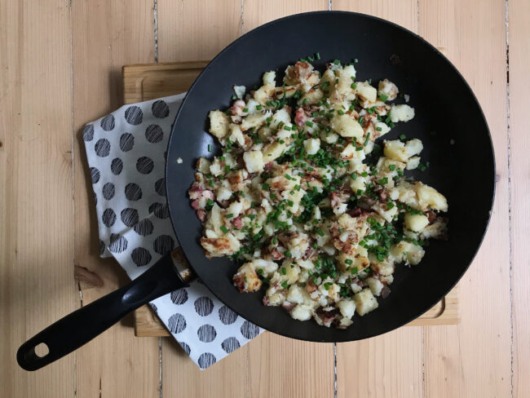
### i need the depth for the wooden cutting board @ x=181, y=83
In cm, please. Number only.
66.6

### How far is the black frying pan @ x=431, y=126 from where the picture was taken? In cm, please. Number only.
65.7

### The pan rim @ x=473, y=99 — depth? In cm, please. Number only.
62.3

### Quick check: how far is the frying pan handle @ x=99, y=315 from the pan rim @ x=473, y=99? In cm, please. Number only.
37.0

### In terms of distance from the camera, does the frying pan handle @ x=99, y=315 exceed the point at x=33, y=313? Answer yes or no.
No.

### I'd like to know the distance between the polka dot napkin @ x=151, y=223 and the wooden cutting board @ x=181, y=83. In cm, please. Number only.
13.5

